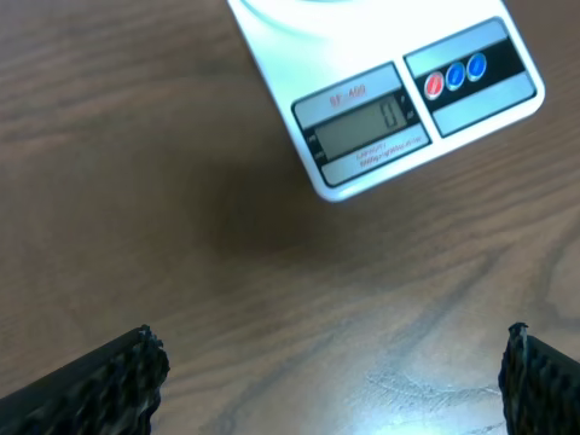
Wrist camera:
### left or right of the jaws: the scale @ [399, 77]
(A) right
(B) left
A

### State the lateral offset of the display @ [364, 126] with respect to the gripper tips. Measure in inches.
Right by 0.6 inches

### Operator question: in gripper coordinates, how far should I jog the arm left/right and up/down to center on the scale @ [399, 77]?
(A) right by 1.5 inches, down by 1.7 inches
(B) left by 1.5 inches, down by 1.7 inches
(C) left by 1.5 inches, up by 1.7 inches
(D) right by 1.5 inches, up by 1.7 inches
D

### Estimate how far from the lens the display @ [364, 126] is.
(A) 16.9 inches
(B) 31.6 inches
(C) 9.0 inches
C

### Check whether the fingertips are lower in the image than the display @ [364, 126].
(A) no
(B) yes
B

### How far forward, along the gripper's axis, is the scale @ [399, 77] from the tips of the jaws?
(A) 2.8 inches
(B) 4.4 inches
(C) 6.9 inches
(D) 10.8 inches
C

